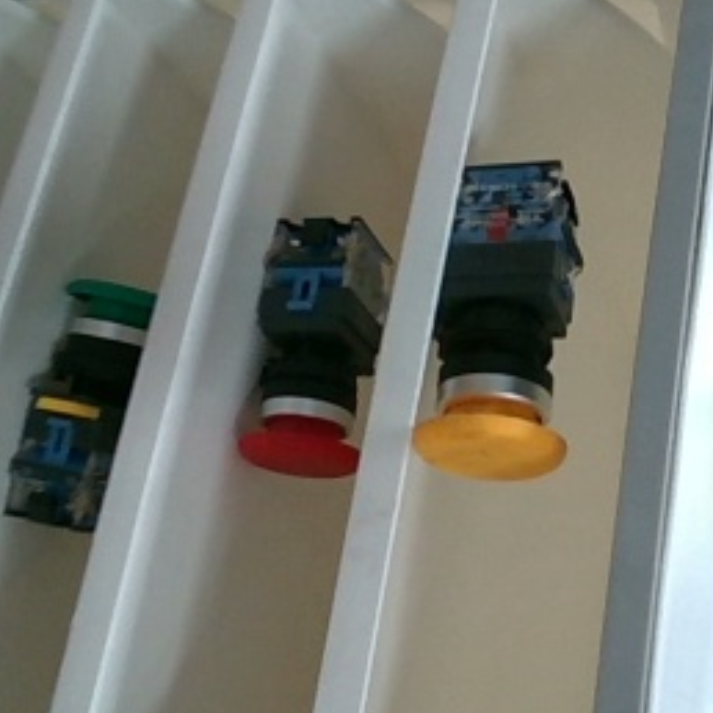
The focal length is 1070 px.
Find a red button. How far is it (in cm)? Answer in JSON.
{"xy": [305, 366], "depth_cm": 31.9}
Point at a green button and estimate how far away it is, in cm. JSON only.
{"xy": [75, 413], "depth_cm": 32.3}
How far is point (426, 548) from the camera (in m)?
0.28
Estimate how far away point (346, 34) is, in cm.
33.5
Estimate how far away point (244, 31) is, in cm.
31.0
